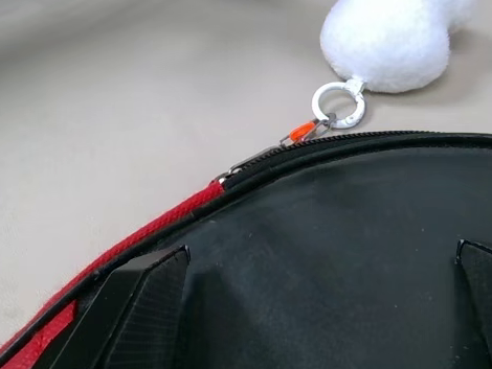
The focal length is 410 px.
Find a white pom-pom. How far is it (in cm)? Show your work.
Position in the image: (385, 32)
Opposite edges: (321, 32), (448, 32)
Size in the image = 448 - 321 = 127 px
True size ≈ 4.6 cm
Distance = focal length × true size / size in the image = 410 × 4.6 / 127 = 14.9 cm
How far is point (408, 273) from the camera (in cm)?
10.3
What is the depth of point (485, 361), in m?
0.09
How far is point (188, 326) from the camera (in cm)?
9.8
